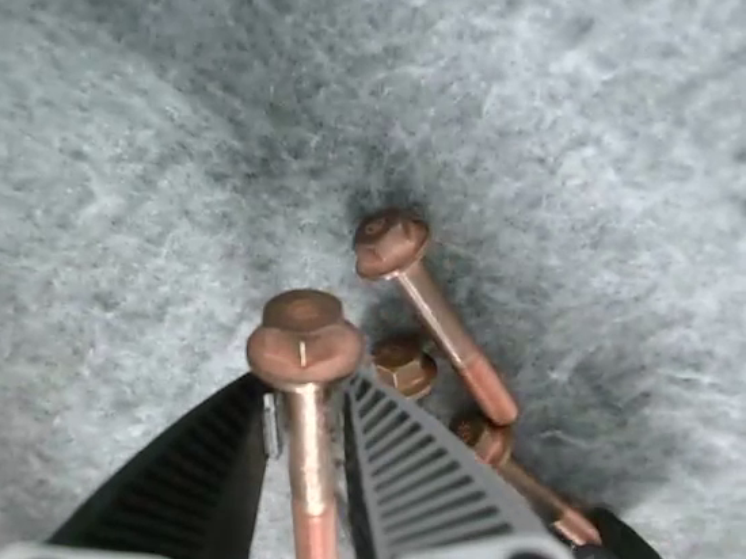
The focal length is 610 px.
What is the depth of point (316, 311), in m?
0.12
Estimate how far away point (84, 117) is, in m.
0.15
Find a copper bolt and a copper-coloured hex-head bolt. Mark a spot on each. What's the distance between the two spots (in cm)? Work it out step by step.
Copper bolt: at (391, 239), depth ≈ 14.8 cm
Copper-coloured hex-head bolt: at (407, 368), depth ≈ 16.4 cm
Gap across the image ≈ 3.4 cm
Depth gap = 16.4 - 14.8 = 1.6 cm
Total distance = √(gap across the image² + depth gap²) = √(3.4² + 1.6²) = 3.8 cm
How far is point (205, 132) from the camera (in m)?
0.15
